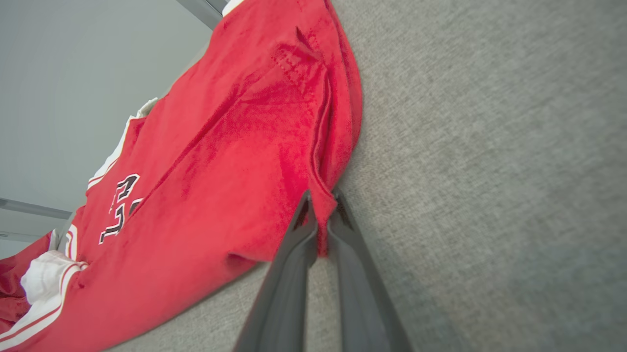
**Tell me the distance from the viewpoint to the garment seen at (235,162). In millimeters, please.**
131

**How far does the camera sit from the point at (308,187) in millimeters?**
95

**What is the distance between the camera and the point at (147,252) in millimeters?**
151

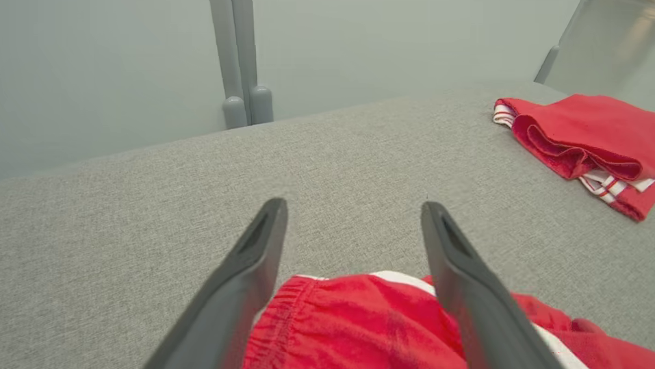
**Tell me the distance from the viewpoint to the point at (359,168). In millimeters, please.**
293

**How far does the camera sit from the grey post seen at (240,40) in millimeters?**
556

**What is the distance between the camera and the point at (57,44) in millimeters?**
437

